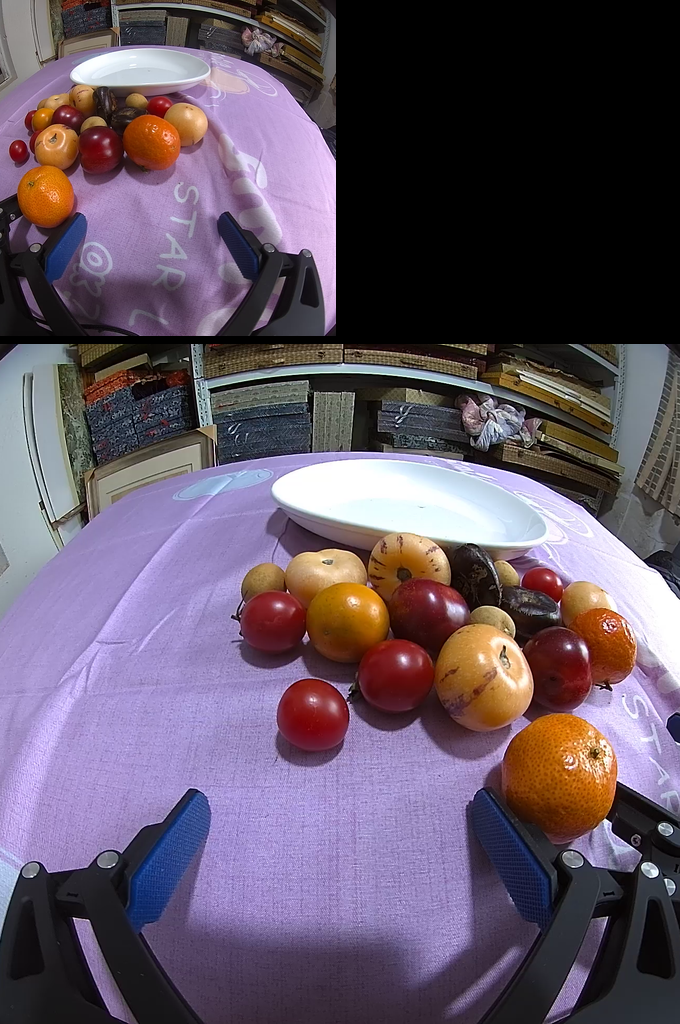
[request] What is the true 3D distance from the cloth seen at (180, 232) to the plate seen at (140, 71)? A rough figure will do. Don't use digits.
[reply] Thirty centimetres
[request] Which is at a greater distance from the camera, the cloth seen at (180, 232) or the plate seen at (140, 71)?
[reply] The plate
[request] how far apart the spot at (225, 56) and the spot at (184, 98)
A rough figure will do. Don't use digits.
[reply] Fifty-two centimetres
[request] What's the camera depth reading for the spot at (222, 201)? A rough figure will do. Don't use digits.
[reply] Thirteen centimetres
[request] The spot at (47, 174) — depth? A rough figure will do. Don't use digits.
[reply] Nine centimetres
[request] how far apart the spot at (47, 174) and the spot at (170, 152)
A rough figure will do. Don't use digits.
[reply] Nine centimetres
